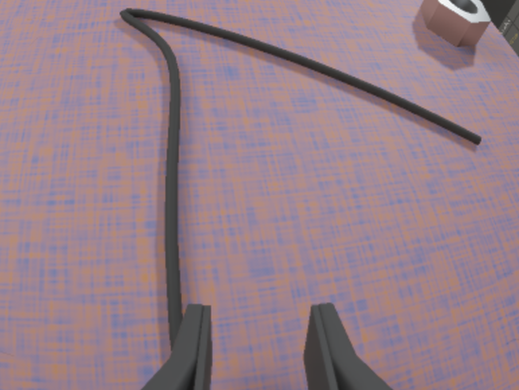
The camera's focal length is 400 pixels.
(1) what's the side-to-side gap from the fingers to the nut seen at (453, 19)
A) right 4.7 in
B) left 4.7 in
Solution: A) right 4.7 in
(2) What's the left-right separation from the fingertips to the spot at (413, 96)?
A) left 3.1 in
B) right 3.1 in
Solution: B) right 3.1 in
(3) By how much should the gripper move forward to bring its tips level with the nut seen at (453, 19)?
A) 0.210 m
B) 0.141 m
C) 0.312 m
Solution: B) 0.141 m
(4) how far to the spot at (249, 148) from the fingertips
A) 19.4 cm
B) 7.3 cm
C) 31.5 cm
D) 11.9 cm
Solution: B) 7.3 cm
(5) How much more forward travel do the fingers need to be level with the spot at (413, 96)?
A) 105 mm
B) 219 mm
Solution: A) 105 mm
